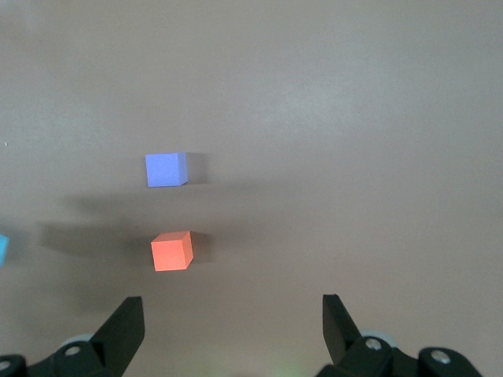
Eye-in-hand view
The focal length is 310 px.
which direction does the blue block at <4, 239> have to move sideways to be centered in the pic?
Right.

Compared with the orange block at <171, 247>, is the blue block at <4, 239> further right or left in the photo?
Left.

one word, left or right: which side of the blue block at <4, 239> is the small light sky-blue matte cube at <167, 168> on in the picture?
Right.

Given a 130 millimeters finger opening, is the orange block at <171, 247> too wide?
No.

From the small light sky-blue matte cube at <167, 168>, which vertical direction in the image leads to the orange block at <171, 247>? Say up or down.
Down.

